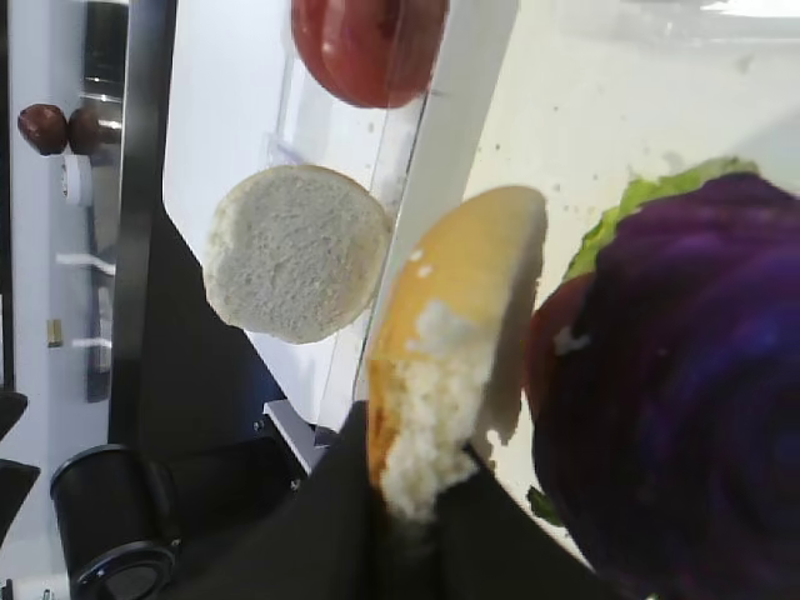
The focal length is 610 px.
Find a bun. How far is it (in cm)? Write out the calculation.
Pixel: (298, 243)
Edges: (272, 334), (319, 168)
Size in the image = √((319 - 272)² + (334 - 168)²) = 173 px
Real size ≈ 8.2 cm
Depth = focal length · real size / size in the image = 610 · 8.2 / 173 = 28.9 cm
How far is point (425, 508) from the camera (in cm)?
8.1
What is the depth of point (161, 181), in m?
0.74
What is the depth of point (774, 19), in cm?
15.4
